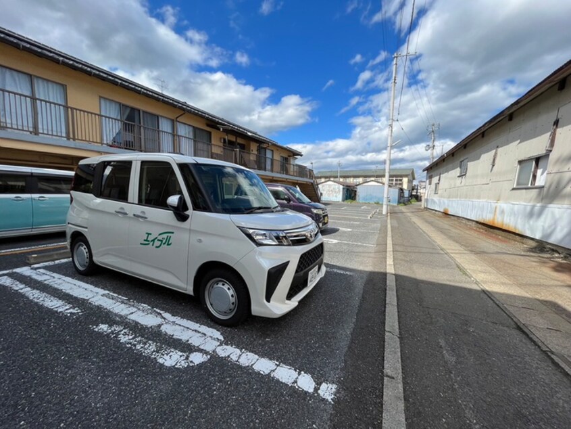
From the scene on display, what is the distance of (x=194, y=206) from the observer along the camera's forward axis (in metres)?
2.60

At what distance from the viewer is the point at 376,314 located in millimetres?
2998

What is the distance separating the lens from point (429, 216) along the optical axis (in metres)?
16.4

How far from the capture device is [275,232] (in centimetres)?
243

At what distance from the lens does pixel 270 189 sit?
9.01 metres

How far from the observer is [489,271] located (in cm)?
469

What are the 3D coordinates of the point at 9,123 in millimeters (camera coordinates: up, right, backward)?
(2631, -7994, -6949)

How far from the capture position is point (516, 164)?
26.6ft

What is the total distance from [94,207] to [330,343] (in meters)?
3.55

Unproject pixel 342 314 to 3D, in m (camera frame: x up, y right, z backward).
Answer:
(-1.23, 0.70, -2.96)

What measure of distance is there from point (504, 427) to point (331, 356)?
1.19 m

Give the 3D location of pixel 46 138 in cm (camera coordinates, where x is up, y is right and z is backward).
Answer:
(226, -709, -714)

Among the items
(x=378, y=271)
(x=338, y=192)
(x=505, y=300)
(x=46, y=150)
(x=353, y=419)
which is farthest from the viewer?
(x=338, y=192)

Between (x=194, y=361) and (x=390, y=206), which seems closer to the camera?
(x=194, y=361)

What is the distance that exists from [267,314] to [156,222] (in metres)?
1.64

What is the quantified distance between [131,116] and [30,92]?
305 cm

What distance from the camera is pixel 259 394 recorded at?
1766mm

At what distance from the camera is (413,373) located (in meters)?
2.01

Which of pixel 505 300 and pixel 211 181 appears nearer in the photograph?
pixel 211 181

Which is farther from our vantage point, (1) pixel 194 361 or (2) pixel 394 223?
(2) pixel 394 223

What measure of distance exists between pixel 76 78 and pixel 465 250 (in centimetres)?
1359

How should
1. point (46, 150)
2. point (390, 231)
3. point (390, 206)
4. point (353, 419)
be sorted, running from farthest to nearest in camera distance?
point (390, 206)
point (390, 231)
point (46, 150)
point (353, 419)

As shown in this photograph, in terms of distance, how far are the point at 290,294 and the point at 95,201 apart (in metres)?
3.03
